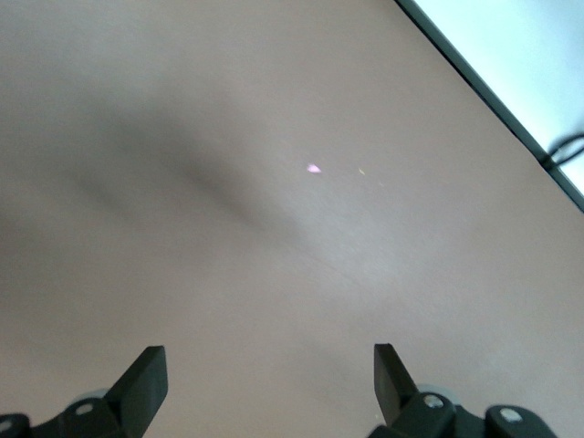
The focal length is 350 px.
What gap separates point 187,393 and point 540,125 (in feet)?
1.429

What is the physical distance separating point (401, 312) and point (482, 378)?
0.123 meters

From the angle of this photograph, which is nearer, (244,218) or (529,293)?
(244,218)

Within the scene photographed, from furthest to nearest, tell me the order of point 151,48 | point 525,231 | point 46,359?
point 525,231 → point 46,359 → point 151,48

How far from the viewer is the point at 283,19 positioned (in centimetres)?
30.5

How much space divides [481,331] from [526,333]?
0.053 metres

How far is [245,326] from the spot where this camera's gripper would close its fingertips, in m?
0.188

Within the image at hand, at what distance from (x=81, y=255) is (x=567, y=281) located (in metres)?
0.486

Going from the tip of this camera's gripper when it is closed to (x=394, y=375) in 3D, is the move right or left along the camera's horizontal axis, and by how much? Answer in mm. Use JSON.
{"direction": "right", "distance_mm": 45}

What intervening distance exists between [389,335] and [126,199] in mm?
286

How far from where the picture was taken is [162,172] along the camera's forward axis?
315 millimetres

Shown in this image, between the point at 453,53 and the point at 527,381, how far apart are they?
354mm

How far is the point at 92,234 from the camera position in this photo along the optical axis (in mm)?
317

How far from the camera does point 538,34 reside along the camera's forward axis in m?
0.325

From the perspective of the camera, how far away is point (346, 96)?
1.051 ft

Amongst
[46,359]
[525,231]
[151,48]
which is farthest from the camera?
[525,231]

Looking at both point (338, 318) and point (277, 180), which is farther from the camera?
point (338, 318)

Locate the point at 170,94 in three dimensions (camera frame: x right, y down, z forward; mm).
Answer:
(-108, -110, 306)

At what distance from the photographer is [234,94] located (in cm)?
31.1

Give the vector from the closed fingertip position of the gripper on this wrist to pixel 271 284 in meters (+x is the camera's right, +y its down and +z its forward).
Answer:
(-0.011, 0.002, 0.176)

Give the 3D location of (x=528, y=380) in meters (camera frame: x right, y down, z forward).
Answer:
(0.258, 0.176, 0.384)

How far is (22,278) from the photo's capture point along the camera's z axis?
0.317 meters

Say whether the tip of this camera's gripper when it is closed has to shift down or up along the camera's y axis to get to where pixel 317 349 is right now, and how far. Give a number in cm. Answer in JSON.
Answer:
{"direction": "down", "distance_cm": 6.9}

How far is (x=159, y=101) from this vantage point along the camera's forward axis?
1.004ft

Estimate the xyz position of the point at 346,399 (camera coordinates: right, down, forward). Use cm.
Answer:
(5.4, 18.6, 36.5)

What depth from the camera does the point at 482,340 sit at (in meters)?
0.371
